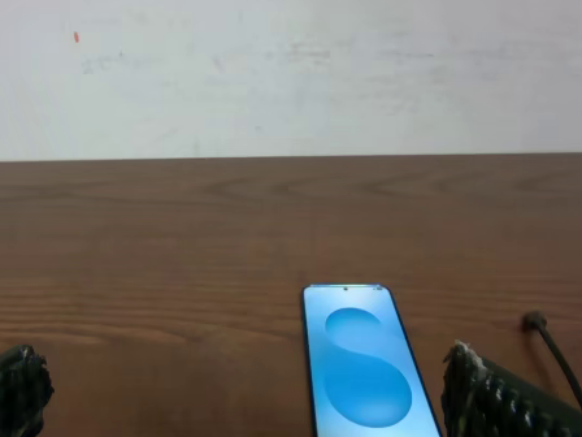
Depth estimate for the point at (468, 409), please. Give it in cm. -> roughly 9.3 centimetres
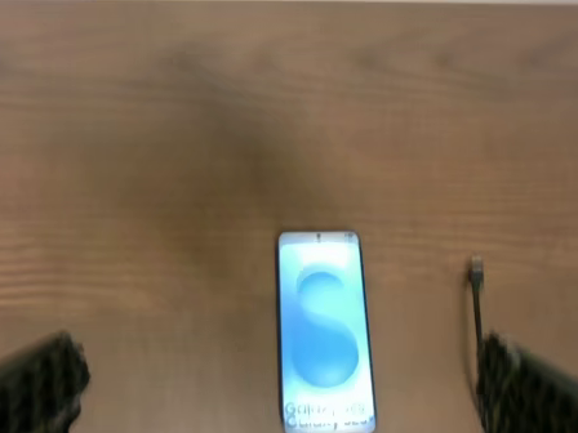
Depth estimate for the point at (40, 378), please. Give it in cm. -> roughly 8.2 centimetres
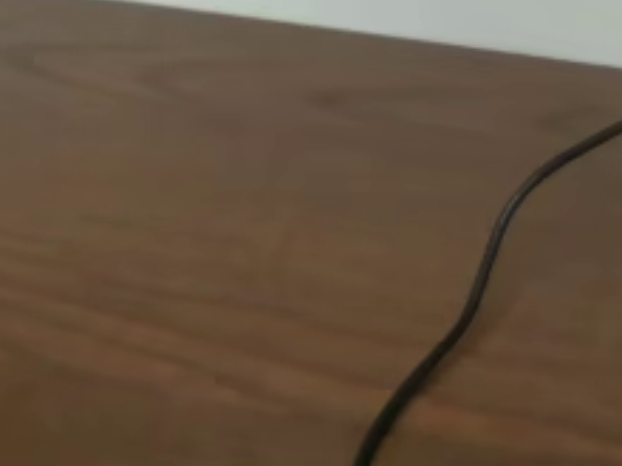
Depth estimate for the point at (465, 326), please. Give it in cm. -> roughly 37.3 centimetres
